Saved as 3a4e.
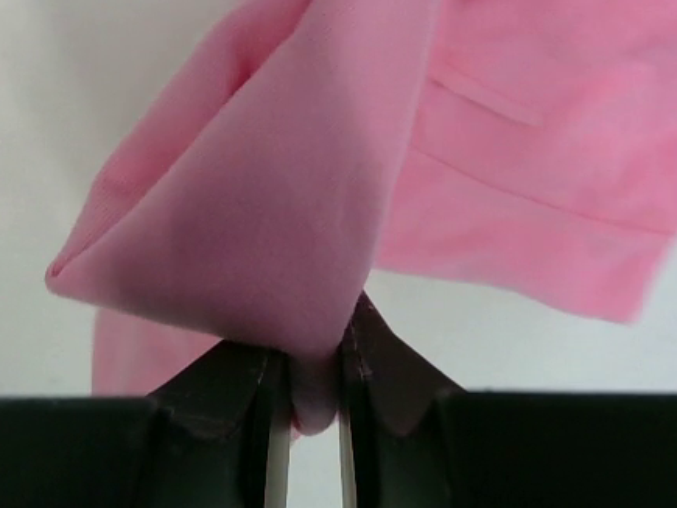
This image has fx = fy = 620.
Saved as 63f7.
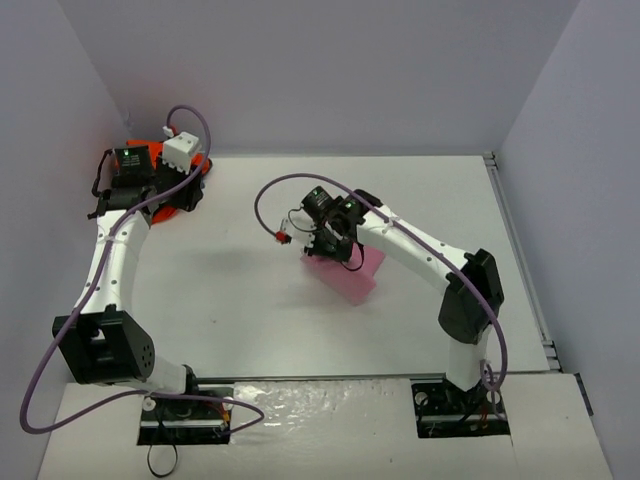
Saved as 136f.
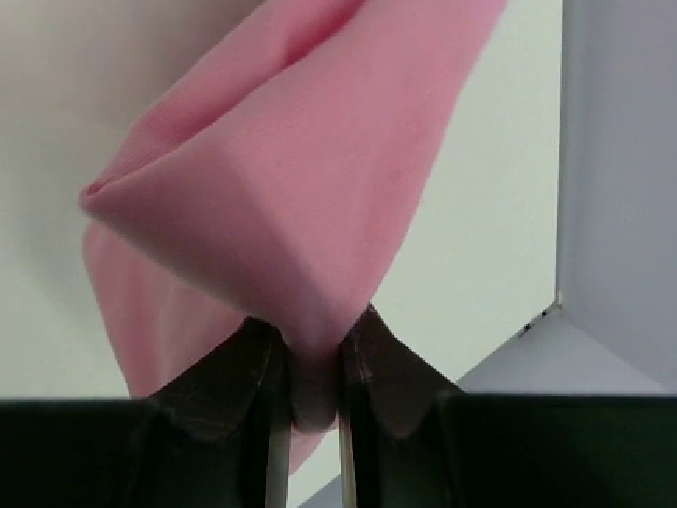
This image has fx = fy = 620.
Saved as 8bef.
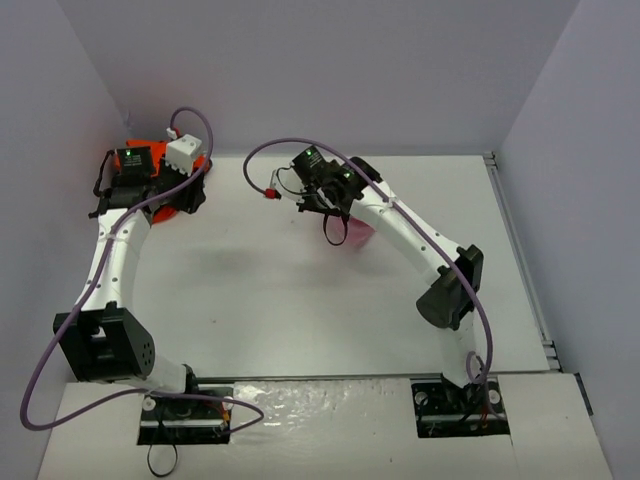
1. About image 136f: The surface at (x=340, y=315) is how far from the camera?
That's 4.6 inches.
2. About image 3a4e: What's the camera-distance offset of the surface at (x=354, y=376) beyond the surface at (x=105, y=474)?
Something like 2.1 inches.
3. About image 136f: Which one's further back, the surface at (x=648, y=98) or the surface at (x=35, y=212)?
The surface at (x=648, y=98) is further.
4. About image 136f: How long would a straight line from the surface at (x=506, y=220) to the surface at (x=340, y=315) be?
They're about 20.4 inches apart.
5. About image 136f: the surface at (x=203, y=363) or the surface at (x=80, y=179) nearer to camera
I'd say the surface at (x=203, y=363).
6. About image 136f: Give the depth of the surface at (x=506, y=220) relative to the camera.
It's about 23.8 inches away.
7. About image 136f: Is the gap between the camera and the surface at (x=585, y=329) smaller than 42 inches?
Yes.
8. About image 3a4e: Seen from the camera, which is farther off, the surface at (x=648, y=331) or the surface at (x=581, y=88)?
My answer is the surface at (x=648, y=331).
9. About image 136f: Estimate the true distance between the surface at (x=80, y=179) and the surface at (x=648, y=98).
17.9 inches
